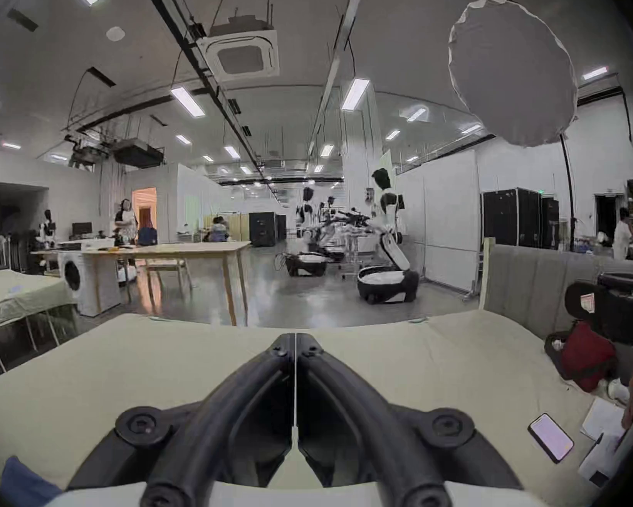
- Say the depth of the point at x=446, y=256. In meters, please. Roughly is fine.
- Maybe 2.68 m.
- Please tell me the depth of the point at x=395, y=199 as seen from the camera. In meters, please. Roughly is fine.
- About 2.22 m from the camera.
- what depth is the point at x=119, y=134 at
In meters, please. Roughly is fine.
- It's roughly 4.47 m from the lens.
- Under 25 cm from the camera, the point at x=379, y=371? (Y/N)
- N
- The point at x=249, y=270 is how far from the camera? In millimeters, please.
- That's 4414 mm.
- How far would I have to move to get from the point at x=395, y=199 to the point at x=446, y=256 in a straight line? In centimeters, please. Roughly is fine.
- Around 121 cm.
